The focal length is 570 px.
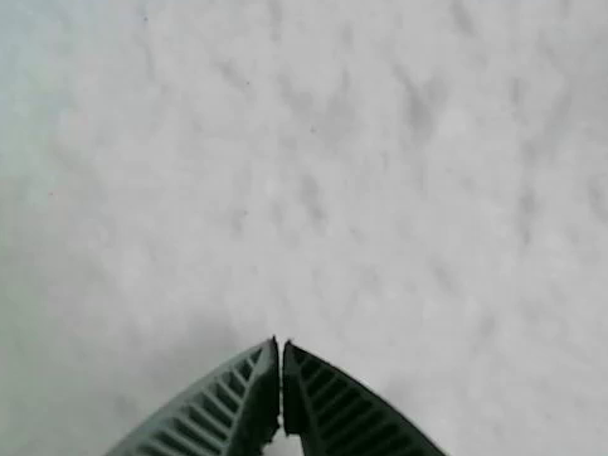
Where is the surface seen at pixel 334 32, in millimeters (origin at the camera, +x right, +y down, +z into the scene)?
(9, -60, 177)

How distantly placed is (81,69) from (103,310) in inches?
3.13

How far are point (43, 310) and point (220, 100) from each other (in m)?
0.087

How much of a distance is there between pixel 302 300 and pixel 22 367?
0.299 feet

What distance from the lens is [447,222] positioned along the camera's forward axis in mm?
161

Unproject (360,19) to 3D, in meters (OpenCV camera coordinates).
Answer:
(0.017, -0.063, 0.175)

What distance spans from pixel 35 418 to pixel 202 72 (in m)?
0.119

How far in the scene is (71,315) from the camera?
0.583 ft

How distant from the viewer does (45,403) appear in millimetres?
174

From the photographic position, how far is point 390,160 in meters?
0.167

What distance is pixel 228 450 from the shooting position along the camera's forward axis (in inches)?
3.75

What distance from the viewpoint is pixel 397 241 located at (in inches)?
6.42

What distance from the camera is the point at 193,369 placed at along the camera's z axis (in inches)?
6.60

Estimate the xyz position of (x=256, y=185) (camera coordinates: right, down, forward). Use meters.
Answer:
(-0.015, -0.013, 0.174)

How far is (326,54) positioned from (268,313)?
0.080m

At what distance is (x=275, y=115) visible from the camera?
6.95 inches

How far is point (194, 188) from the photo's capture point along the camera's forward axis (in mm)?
178

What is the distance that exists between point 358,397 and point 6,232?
0.135m
